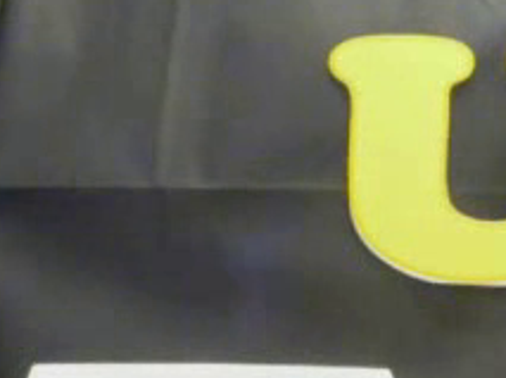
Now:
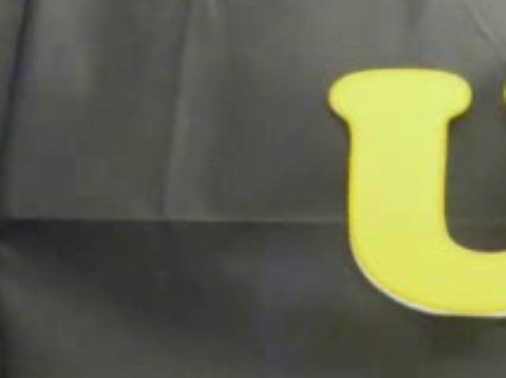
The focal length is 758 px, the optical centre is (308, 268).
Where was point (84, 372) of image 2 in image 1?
[76, 344]
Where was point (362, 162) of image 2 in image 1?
[362, 129]
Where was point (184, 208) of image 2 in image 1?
[176, 174]
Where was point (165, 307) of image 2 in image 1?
[156, 278]
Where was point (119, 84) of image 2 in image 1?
[107, 49]
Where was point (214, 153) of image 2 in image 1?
[208, 119]
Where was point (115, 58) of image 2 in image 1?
[102, 22]
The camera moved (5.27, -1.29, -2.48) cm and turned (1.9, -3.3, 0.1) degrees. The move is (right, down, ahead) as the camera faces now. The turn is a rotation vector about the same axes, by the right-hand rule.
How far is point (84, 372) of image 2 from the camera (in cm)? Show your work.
Match in image 1: (76, 344)
Lens distortion: too large to triangulate
Depth by eye ≈ 104.3 cm
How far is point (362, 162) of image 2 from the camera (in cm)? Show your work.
Match in image 1: (362, 129)
Lens distortion: too large to triangulate
Depth by eye ≈ 95.8 cm
